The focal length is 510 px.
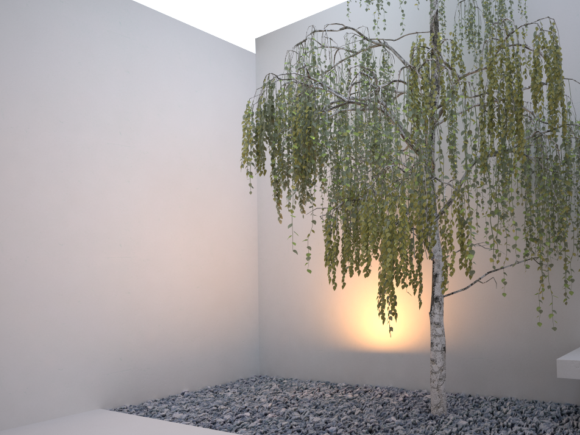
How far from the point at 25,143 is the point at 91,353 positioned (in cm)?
153

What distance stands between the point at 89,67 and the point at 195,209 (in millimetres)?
1315

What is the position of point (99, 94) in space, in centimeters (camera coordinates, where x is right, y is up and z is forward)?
(-140, 91, 448)

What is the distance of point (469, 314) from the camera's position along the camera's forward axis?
11.8ft

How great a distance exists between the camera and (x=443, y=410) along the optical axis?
308 cm

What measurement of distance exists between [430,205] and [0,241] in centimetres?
297

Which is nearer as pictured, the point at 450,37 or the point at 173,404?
the point at 450,37

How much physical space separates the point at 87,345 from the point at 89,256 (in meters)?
0.65

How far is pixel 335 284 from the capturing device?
2.75 meters

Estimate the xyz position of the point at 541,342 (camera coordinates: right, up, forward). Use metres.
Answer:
(1.70, -0.85, 3.18)

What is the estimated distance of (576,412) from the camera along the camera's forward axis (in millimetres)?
2824

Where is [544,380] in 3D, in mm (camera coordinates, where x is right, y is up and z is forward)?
(1718, -1110, 3136)

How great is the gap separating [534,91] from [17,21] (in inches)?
139

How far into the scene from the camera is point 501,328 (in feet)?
11.2

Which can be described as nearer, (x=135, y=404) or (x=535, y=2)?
(x=535, y=2)

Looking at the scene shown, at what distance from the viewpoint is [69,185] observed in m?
4.25

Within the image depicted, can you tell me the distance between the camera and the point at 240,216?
5.26 meters

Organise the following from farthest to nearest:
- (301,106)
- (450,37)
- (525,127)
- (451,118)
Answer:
(450,37)
(525,127)
(301,106)
(451,118)

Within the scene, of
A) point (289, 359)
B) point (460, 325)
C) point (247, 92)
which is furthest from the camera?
point (247, 92)

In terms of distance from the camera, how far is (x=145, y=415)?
394cm

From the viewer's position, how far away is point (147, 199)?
15.2ft

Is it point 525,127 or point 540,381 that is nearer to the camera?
point 540,381

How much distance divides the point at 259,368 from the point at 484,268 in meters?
2.61
